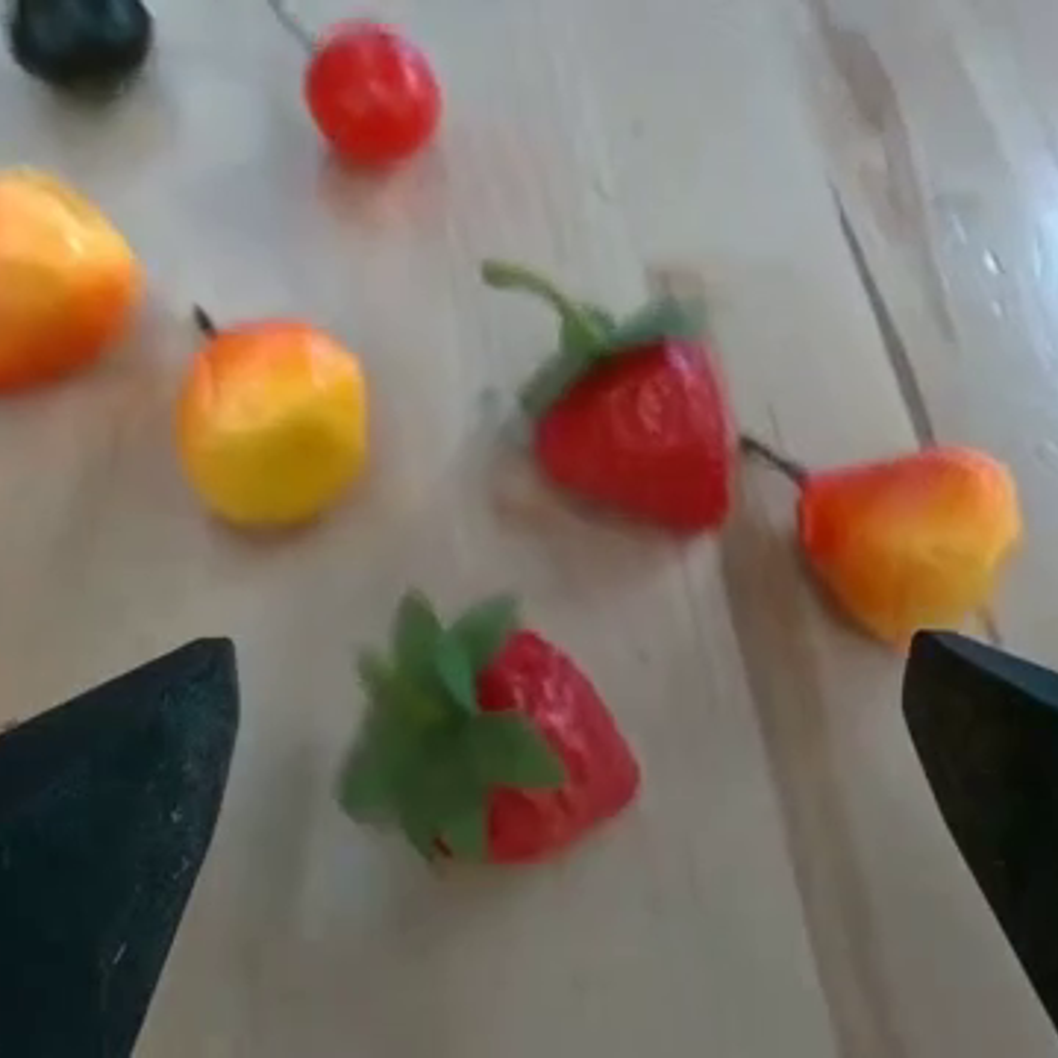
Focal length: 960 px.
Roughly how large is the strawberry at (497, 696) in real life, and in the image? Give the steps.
Real size ≈ 3.5 cm
Edge pixels: (482, 858), (507, 598)
Size in the image = √((507 − 482)² + (858 − 598)²) = 261 px
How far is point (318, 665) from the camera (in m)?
0.15
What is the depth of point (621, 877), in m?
0.14
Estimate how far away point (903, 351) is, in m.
0.18
